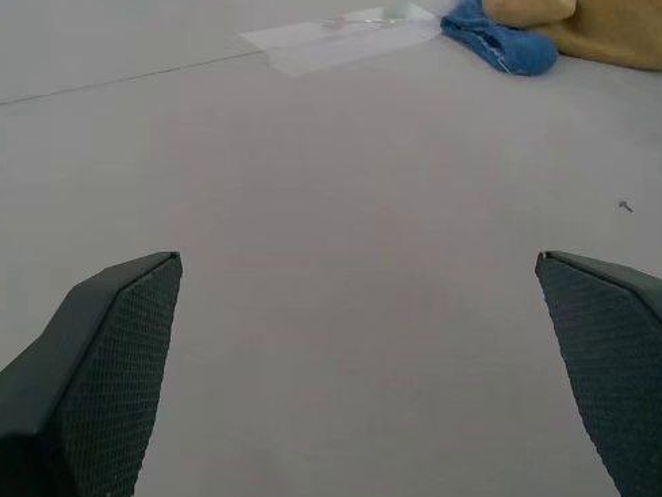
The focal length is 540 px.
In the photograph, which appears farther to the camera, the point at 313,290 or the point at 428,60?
the point at 428,60

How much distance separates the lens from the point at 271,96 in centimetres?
29.3

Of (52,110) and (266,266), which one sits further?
(52,110)

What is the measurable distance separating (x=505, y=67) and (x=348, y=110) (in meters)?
0.153

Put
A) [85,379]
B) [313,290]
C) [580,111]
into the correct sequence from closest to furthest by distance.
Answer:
[85,379], [313,290], [580,111]

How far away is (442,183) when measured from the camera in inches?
10.46

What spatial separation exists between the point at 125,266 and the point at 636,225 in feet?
0.869

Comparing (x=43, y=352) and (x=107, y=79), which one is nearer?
(x=43, y=352)

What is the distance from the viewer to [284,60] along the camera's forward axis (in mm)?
330

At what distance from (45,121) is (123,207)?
0.072 m

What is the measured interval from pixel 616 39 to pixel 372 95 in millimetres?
260

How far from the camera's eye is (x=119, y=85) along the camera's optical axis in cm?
27.3

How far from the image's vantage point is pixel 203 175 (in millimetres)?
234

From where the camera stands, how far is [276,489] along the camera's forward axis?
0.445 ft

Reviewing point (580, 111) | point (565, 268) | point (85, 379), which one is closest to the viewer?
point (85, 379)

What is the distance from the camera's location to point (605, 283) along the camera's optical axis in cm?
7.9

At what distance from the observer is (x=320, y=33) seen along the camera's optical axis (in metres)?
0.370

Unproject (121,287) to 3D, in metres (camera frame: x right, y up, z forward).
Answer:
(-0.030, -0.006, 0.075)

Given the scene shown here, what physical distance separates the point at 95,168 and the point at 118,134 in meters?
0.027

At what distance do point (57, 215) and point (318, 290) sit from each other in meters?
0.105

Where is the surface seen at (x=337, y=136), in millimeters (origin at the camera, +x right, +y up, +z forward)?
(3, 59, 278)

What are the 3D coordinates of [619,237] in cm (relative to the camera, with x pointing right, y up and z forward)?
(14.0, 0.5, 26.2)

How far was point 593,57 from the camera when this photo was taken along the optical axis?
0.438 meters
